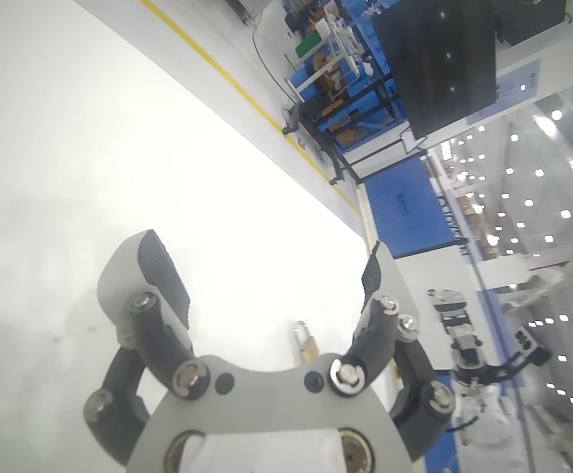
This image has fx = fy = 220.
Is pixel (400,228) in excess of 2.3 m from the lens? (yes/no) yes
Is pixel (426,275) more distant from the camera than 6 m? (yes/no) no
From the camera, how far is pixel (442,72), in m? ~1.73 m
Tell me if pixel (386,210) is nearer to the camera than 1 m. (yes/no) no
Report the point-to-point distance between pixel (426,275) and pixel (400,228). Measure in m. ~0.75 m
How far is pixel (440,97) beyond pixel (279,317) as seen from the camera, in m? ~1.58 m
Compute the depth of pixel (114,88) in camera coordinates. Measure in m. ~0.24 m
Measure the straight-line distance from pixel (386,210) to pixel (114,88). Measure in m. ~3.62 m
